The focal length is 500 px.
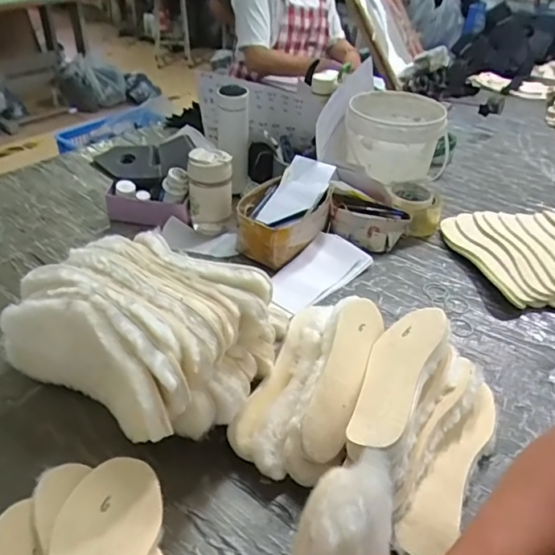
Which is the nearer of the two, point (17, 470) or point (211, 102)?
point (17, 470)

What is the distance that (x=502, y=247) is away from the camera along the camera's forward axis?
0.967 m

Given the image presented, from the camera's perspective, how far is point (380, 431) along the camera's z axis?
542mm

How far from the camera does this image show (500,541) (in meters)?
0.292

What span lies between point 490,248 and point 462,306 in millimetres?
172

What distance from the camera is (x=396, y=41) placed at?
4.514 feet

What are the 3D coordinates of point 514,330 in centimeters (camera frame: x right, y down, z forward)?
(38.6, 8.6, 82.1)

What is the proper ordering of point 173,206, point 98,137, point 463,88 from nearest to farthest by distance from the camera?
point 173,206 → point 463,88 → point 98,137

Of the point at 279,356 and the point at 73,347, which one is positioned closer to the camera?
the point at 73,347

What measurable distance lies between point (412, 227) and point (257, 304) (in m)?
0.526

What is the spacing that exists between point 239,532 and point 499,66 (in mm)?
2094

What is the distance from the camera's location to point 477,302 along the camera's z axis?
87.3 centimetres

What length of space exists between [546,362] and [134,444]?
602 mm

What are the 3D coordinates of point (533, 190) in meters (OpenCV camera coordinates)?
(0.627, -0.214, 1.234)

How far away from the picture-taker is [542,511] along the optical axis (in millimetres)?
307

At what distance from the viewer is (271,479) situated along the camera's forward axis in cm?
57.9

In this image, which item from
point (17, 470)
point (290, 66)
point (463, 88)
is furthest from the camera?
point (463, 88)

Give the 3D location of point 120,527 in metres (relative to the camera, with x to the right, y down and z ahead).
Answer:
(-0.151, 0.240, 0.485)

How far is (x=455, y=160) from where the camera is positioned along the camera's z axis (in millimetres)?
1339

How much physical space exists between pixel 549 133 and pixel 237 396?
1358mm

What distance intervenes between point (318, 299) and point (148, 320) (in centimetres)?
39.8

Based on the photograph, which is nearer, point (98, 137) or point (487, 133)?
point (487, 133)

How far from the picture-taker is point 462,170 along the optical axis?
4.245 ft
